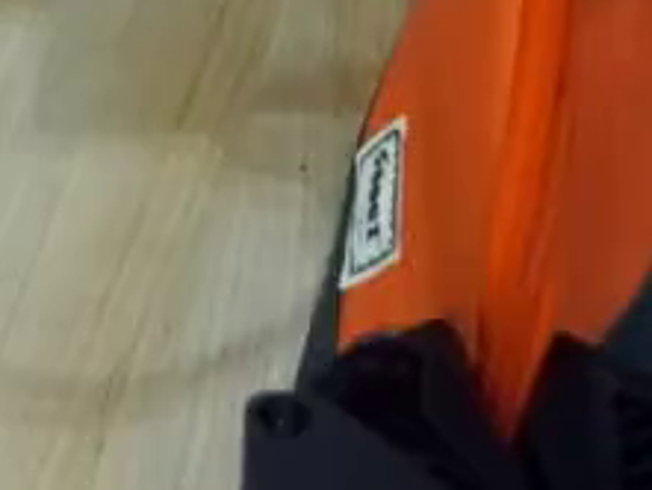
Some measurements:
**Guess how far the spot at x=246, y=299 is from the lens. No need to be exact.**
282 millimeters

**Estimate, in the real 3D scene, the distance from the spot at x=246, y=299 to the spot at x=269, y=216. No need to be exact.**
26 millimeters

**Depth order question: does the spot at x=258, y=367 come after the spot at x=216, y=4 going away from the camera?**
no

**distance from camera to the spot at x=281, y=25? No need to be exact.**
333 millimeters

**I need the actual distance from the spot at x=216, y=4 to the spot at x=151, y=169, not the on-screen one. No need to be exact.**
66 millimeters

